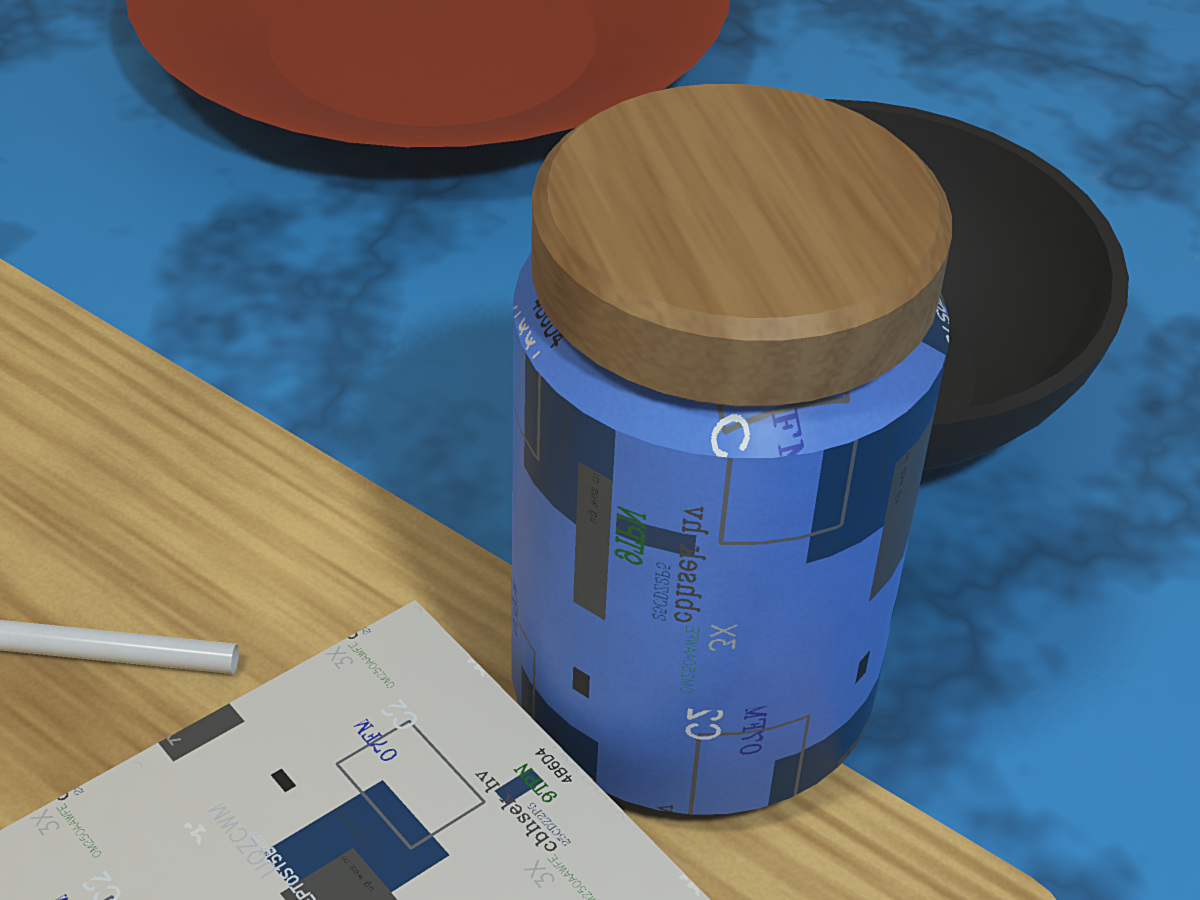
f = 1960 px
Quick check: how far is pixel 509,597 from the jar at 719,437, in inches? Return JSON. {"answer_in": 4.0}
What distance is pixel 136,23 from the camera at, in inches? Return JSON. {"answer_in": 17.5}
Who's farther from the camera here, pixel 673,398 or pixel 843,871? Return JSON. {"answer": "pixel 843,871"}
